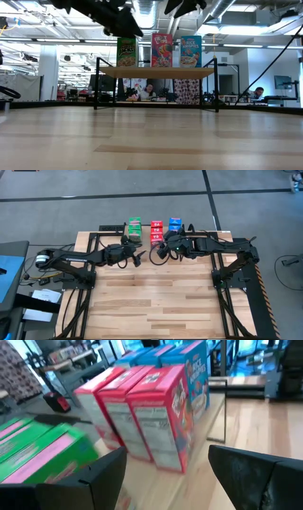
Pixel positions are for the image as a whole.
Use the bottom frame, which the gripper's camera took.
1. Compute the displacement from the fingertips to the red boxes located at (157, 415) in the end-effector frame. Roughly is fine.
Left 1 centimeter, up 1 centimeter, forward 5 centimeters
